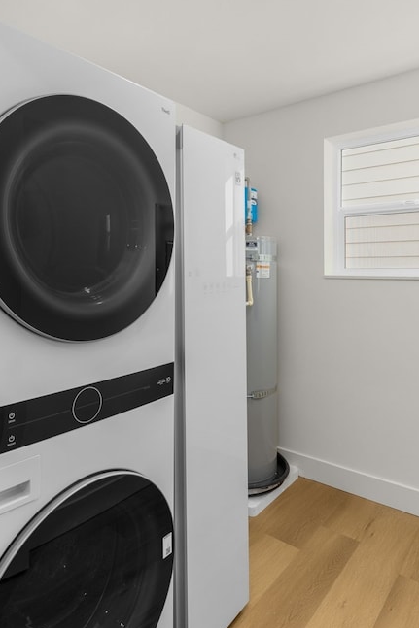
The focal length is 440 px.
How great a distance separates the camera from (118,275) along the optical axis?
3.39ft

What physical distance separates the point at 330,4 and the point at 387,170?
46.4 inches

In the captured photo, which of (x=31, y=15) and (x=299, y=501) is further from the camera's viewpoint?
(x=299, y=501)

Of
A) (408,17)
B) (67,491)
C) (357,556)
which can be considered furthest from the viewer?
(357,556)

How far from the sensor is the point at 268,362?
110 inches

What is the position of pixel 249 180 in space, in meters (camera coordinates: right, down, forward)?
(0.28, -0.95, 3.03)

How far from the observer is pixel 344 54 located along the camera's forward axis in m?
2.17

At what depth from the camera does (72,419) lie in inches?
38.8

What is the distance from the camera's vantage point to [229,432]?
1.64 m

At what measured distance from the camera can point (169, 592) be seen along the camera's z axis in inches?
52.2

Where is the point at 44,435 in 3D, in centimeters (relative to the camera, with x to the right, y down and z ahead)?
(-35, 26, 93)

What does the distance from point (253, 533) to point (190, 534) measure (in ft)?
3.40

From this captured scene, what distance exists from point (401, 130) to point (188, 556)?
7.92 feet

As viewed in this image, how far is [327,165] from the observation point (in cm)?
274

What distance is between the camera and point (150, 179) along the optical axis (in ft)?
3.65

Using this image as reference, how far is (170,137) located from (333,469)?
2359 millimetres

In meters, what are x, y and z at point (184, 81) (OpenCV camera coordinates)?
(-0.15, -1.36, 2.41)

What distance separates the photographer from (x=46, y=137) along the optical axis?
84cm

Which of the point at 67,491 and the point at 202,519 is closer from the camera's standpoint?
the point at 67,491

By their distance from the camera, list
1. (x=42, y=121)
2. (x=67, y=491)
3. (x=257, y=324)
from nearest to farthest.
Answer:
(x=42, y=121), (x=67, y=491), (x=257, y=324)

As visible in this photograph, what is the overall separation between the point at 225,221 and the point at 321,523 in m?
1.79

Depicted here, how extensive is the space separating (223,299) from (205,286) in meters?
0.12

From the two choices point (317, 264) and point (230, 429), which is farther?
point (317, 264)
